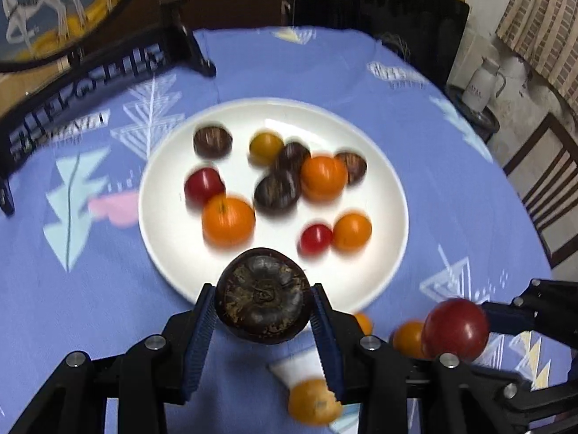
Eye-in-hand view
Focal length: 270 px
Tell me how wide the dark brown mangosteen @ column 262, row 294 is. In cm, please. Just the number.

4.0

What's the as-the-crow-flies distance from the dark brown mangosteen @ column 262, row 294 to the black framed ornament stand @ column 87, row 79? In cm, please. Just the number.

40.2

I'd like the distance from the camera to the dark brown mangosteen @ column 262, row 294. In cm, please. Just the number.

10.6

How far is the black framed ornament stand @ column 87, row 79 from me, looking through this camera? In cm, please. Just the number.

29.9

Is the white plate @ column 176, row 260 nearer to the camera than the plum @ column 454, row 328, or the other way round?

plum

